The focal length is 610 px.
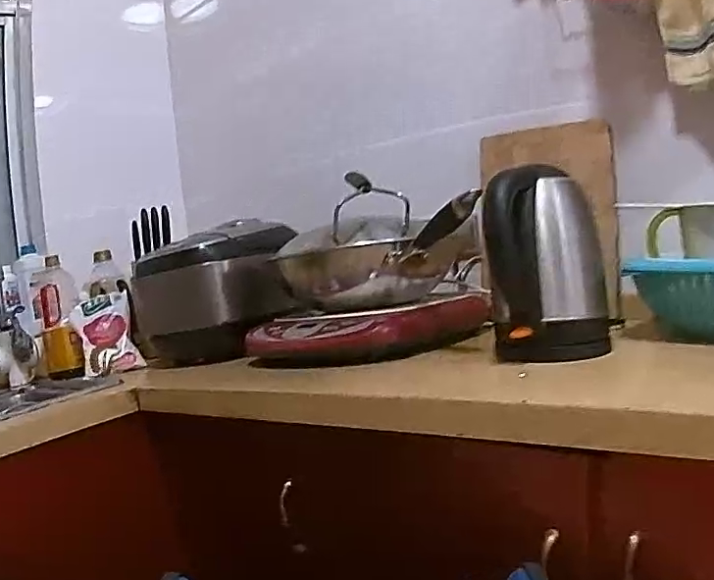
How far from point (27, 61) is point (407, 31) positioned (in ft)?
3.33

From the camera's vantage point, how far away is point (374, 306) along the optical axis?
91.5 centimetres

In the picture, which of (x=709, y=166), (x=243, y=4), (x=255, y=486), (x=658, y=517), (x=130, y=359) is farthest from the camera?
(x=243, y=4)

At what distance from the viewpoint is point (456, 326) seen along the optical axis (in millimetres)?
910

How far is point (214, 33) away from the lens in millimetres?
1602

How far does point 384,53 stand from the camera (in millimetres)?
1266

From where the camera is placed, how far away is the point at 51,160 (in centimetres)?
143.1

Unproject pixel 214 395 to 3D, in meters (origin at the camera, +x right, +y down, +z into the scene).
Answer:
(-0.196, 0.140, 0.801)

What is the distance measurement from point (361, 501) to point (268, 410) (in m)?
0.17

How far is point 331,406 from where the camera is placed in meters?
0.66

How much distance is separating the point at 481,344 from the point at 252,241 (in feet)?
1.55

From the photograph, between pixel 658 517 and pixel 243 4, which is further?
pixel 243 4

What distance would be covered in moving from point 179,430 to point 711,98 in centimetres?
103.3

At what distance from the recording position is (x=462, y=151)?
1179 mm

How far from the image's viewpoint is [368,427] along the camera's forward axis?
2.061ft

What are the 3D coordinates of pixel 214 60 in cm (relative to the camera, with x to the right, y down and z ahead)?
(-39.4, -67.4, 160.9)

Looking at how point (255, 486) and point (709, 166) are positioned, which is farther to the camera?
point (709, 166)
